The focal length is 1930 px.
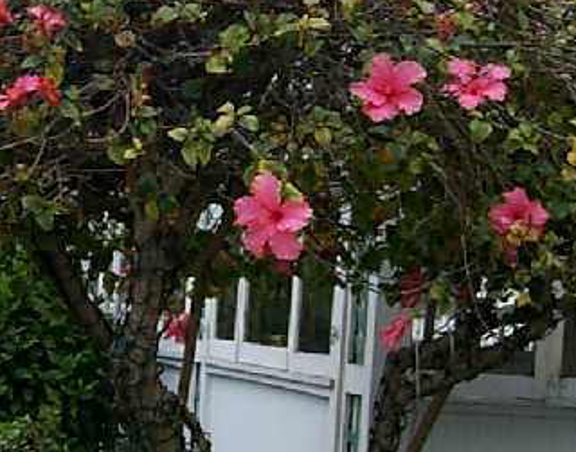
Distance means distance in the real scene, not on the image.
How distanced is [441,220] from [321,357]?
2818mm

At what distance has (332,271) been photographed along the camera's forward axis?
20.0ft

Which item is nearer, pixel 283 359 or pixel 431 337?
pixel 431 337

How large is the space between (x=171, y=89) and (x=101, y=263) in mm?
1281

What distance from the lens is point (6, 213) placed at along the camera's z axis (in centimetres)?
573

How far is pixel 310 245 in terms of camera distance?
18.9 ft

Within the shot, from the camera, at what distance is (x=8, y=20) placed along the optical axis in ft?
17.2

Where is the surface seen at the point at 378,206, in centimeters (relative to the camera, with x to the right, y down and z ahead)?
(26, -6, 559)

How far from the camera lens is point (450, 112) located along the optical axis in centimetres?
540

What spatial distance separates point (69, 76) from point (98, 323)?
3.54 ft

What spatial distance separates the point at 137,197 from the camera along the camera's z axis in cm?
550

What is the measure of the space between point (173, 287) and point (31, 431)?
3.56 metres

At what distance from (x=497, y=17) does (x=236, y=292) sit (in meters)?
4.36

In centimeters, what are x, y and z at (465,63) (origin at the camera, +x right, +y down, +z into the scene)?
(48, -44, 523)

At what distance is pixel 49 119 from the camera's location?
5234 mm

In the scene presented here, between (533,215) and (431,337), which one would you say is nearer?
(533,215)

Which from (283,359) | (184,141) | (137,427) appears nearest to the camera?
(184,141)

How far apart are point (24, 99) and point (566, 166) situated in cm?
148

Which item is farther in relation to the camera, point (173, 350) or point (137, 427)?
point (173, 350)

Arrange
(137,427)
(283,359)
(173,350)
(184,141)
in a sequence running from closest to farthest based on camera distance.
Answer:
(184,141) → (137,427) → (283,359) → (173,350)

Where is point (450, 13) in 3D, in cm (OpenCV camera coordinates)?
(45, -58, 532)

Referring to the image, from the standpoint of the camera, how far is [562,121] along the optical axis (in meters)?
5.54

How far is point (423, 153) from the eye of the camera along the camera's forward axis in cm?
528
